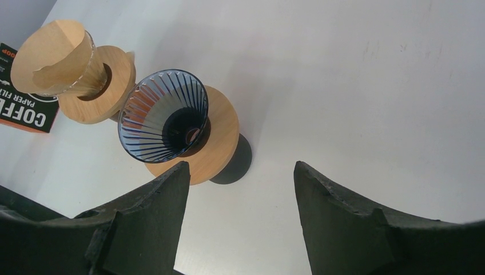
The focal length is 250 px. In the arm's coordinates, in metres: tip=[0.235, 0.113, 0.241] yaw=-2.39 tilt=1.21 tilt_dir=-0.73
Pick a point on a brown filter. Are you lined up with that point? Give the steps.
Brown filter: at (54, 57)
Going straight down, the gripper lands at: (282, 194)
Offset right in the picture ≈ -0.233 m
Offset up in the picture ≈ 0.144 m
Picture right, in the arm's axes = (cos(yaw), sin(yaw)) = (cos(-2.39), sin(-2.39)) = (-0.731, -0.683)
Picture up, in the arm's axes = (-sin(yaw), cos(yaw)) = (0.683, -0.731)
Move = offset right × picture right + offset up × picture up = -0.233 × (-0.731, -0.683) + 0.144 × (0.683, -0.731) = (0.269, 0.054) m
Target = tip + move = (0.235, 0.113) + (0.269, 0.054) = (0.504, 0.167) m
Distance to move = √(0.269² + 0.054²) = 0.274 m
Lined up (within 0.02 m)? 0.274 ≥ 0.02, so no
